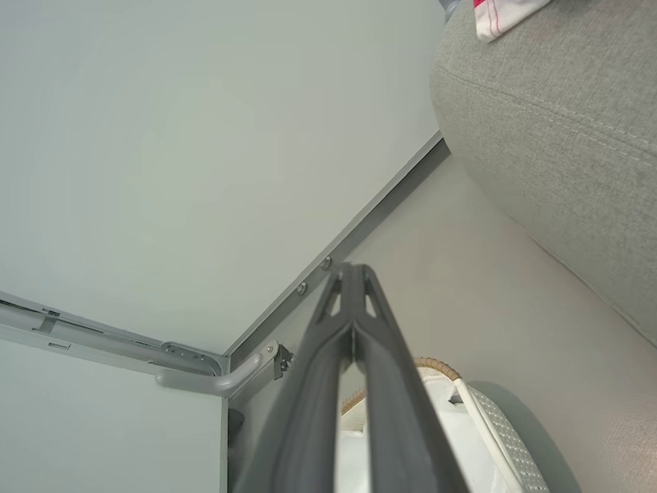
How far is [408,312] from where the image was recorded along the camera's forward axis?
2.045 ft

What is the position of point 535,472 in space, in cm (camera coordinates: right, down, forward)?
(20.2, 22.1, 31.3)

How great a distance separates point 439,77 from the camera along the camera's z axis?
0.33 metres

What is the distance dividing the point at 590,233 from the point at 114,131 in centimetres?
64.4

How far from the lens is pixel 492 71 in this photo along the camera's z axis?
24.7 cm

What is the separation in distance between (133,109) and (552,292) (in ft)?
2.25

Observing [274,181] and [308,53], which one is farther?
[274,181]

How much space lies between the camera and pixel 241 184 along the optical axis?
2.153 feet

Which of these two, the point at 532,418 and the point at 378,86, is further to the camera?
the point at 378,86

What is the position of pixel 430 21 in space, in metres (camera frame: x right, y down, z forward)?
(0.172, -0.378, 0.549)

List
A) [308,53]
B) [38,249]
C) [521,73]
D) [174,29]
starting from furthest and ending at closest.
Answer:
[38,249], [308,53], [174,29], [521,73]

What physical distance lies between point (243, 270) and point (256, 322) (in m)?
0.18

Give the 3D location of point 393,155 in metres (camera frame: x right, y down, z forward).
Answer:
(0.134, -0.186, 0.687)

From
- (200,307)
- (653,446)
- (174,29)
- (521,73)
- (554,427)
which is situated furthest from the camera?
(200,307)

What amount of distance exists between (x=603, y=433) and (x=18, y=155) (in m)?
0.89

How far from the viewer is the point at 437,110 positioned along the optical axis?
35.5 centimetres

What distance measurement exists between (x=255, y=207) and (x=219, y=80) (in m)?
0.24

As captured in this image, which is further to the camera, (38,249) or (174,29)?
(38,249)

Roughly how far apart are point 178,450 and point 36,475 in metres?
0.23

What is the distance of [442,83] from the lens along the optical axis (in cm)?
32.0

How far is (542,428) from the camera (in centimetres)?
39.1

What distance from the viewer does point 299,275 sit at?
2.722 ft

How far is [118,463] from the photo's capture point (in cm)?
59.5
